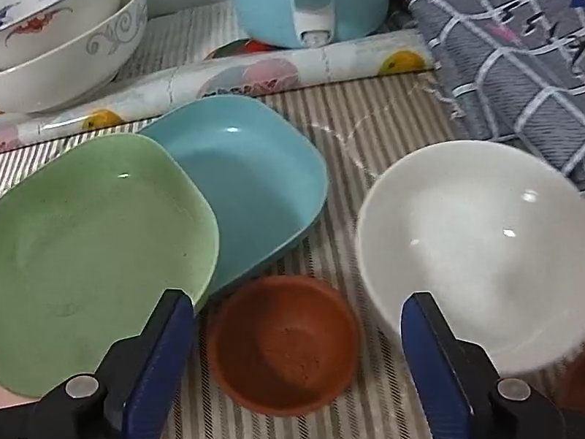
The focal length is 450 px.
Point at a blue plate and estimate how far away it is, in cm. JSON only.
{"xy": [243, 169], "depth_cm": 29.9}
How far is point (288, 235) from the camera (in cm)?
26.2
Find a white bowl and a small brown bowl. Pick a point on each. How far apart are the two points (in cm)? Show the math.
White bowl: at (484, 244), depth ≈ 22.5 cm
Small brown bowl: at (282, 347), depth ≈ 22.0 cm
Gap in the image plane ≈ 12.0 cm
Depth gap = 22.5 − 22.0 = 0.5 cm
Straight-line distance = √(gap in the image plane² + depth gap²) = √(12.0² + 0.5²) = 12.0 cm
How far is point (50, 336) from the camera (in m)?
0.201
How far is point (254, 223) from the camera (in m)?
0.273
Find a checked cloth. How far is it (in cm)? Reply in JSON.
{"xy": [580, 66], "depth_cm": 28.8}
